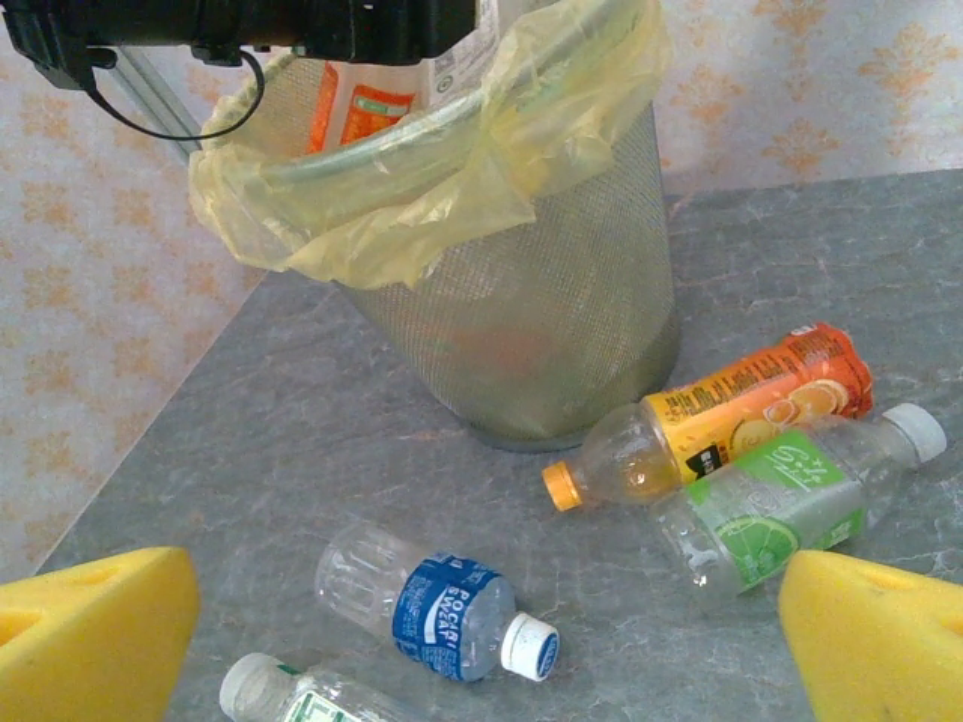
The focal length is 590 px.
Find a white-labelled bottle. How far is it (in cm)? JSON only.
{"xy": [817, 485], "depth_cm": 30.4}
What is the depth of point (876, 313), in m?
0.420
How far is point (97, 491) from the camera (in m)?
0.644
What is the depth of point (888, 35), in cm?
42.7
